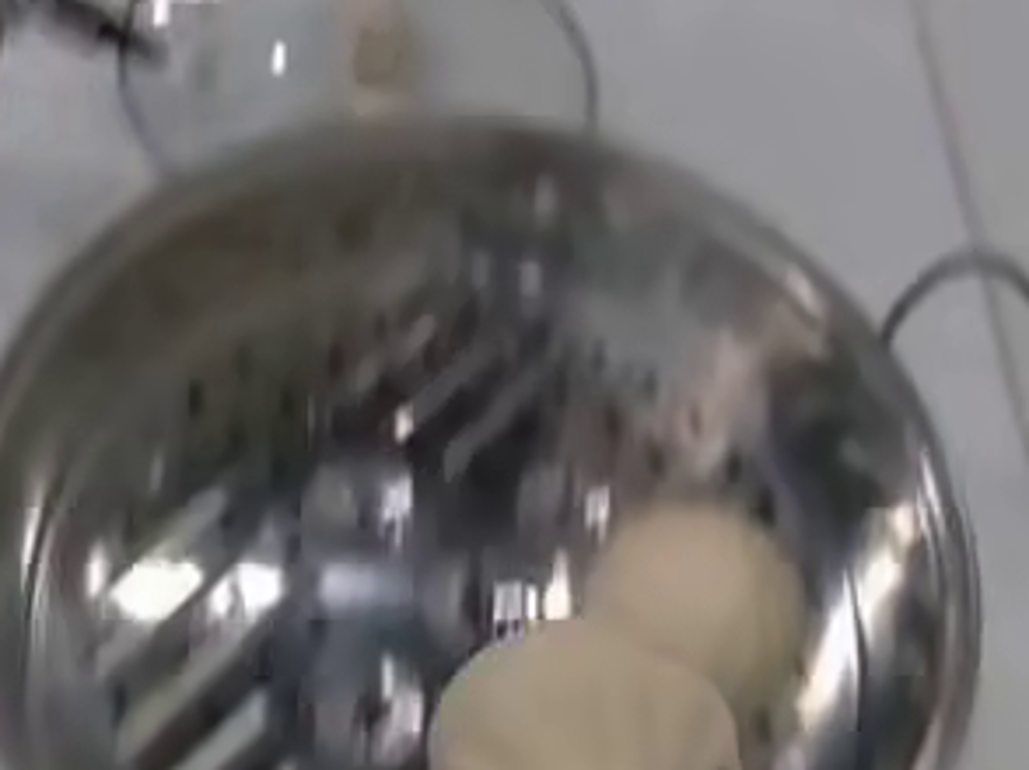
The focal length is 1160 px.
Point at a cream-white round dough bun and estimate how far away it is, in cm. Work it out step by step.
Pixel: (691, 579)
Endpoints: (618, 533), (795, 653)
Size in pixels = sqrt((795 - 618)**2 + (653 - 533)**2) = 214 px
Real size ~ 7.2 cm
Distance = focal length * real size / size in pixels = 1160 * 7.2 / 214 = 39.0 cm
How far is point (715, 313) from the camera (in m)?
0.418
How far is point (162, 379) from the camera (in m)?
0.401
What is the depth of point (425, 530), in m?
0.406
